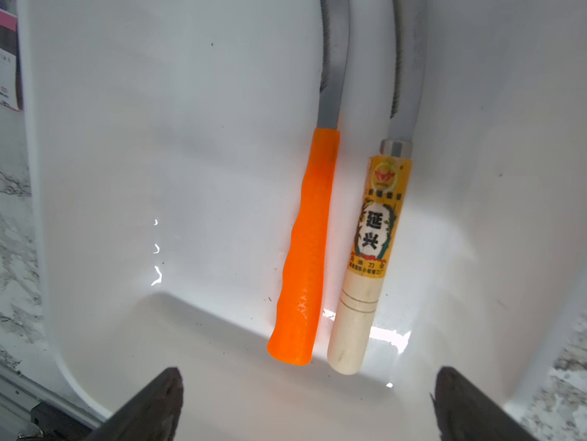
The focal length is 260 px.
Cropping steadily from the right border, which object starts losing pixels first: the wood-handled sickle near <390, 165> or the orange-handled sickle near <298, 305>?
the wood-handled sickle

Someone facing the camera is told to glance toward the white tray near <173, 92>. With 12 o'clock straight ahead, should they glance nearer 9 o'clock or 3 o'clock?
3 o'clock

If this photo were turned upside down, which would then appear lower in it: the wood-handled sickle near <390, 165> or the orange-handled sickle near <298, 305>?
the wood-handled sickle

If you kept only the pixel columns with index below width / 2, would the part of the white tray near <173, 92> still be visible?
yes

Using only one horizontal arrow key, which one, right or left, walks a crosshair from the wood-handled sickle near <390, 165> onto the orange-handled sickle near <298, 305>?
left

